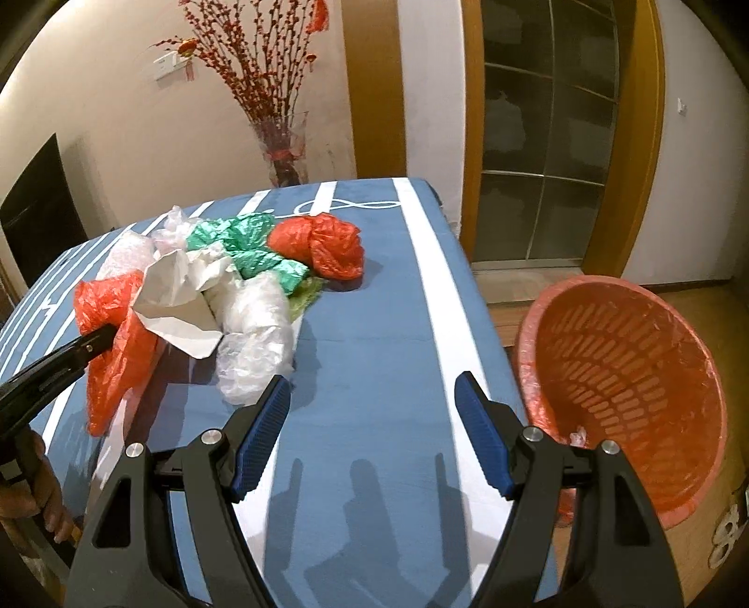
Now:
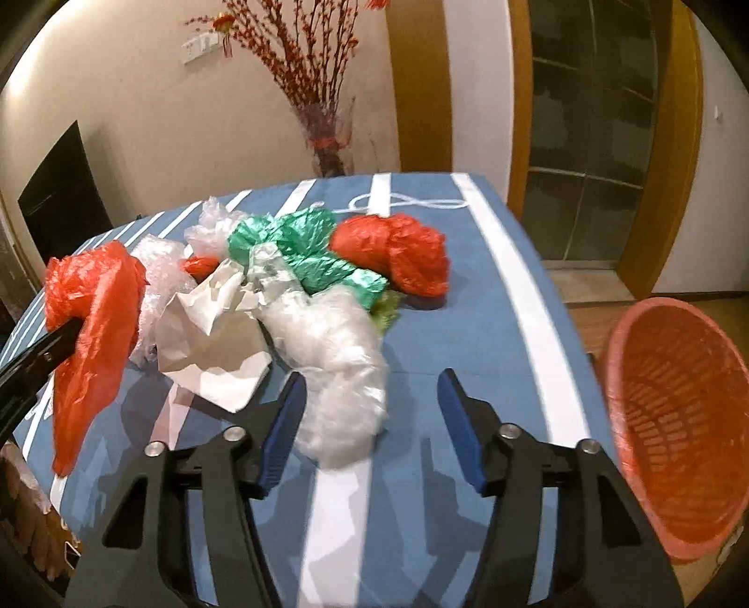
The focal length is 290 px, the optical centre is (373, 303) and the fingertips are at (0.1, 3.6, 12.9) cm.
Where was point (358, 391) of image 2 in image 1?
[263, 346]
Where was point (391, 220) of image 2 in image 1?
[315, 218]
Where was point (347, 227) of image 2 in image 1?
[281, 227]
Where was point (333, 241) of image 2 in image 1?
[269, 238]
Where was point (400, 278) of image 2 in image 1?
[320, 265]
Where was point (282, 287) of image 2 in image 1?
[225, 276]
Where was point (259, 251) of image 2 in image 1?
[209, 249]
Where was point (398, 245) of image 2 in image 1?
[317, 238]
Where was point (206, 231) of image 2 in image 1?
[169, 234]
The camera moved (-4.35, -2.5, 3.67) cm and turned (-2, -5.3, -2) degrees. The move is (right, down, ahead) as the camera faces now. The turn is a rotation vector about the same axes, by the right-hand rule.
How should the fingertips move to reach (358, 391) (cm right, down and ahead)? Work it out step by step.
Match in image 1: (263, 346)
Lens distortion: too large to triangulate
Depth ≈ 13.6 cm
Right of the camera ≈ -0.7 cm
Down from the camera ≈ 4.3 cm
From the fingertips = (right, down, depth) - fingertips = (-0.7, 4.3, 13.6) - (0.1, 3.6, 12.9) = (-0.8, 0.7, 0.7) cm
Would closing now pinch that exact spot? yes
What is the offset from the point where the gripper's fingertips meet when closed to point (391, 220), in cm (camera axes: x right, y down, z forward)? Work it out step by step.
Match in image 1: (315, 218)
Lens distortion: too large to triangulate
Depth ≈ 22.6 cm
Right of the camera ≈ 1.4 cm
Down from the camera ≈ -6.7 cm
From the fingertips = (right, down, depth) - fingertips = (1.4, -6.7, 22.6) - (0.1, 3.6, 12.9) = (1.3, -10.3, 9.7) cm
Would closing now pinch that exact spot? no
